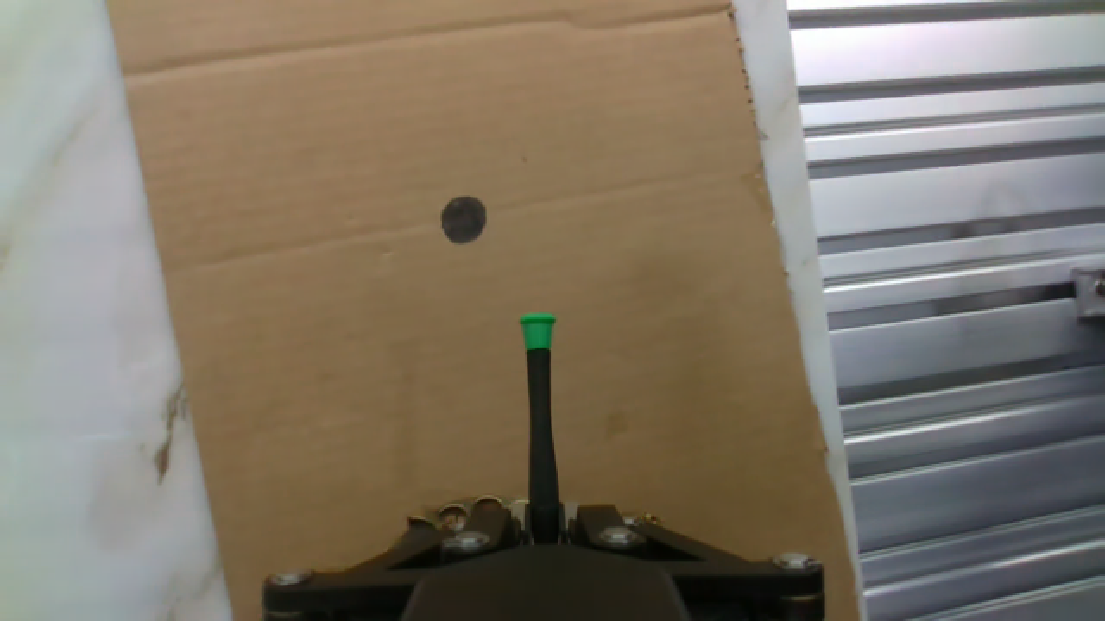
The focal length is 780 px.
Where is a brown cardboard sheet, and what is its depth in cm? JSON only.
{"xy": [332, 112], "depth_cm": 35.9}
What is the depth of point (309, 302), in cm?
35.5
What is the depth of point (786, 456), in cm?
39.7
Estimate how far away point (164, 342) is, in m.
0.348
